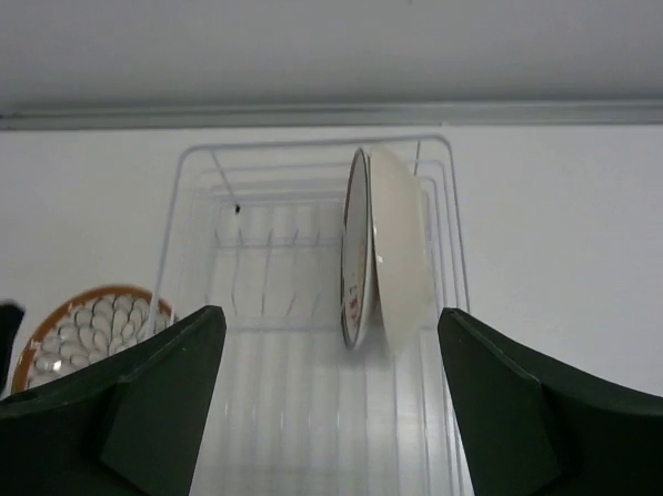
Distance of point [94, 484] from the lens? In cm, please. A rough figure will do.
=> 7
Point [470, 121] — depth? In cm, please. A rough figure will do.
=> 63
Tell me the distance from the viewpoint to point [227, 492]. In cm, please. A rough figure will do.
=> 45
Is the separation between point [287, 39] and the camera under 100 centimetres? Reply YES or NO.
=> YES
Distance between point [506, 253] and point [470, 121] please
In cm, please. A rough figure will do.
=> 21
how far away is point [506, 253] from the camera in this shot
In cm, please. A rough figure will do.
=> 54
